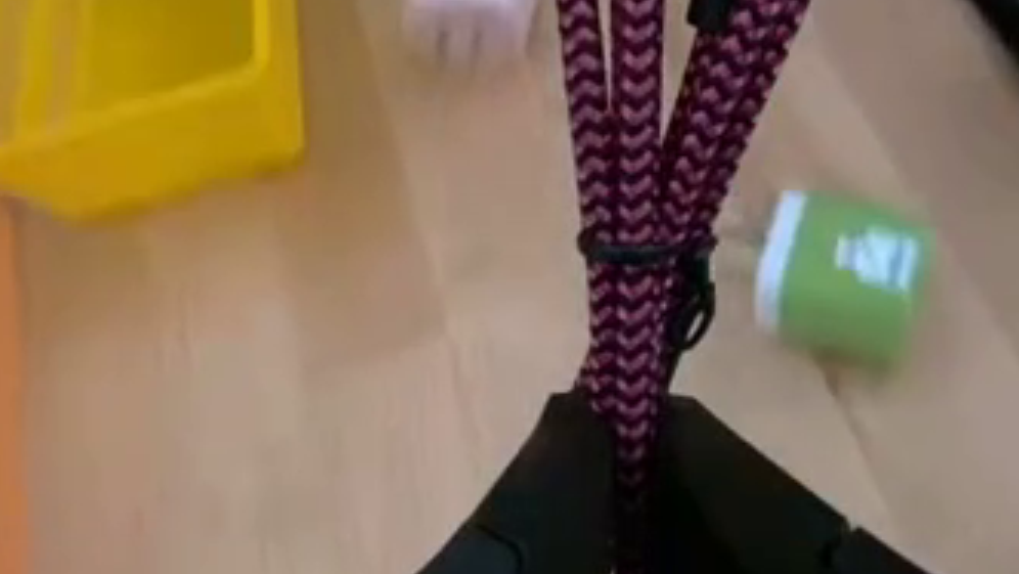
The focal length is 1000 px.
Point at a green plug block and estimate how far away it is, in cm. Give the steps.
Location: (845, 256)
Endpoints: (763, 257), (918, 296)
Size in pixels = √((918 − 763)² + (296 − 257)²) = 160 px
Physical size ≈ 3.8 cm
Depth = focal length × physical size / size in pixels = 1000 × 3.8 / 160 = 23.8 cm
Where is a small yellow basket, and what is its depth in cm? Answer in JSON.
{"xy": [182, 115], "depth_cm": 30.4}
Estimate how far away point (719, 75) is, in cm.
8.3
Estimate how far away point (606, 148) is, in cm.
8.8
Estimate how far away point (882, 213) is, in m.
0.255
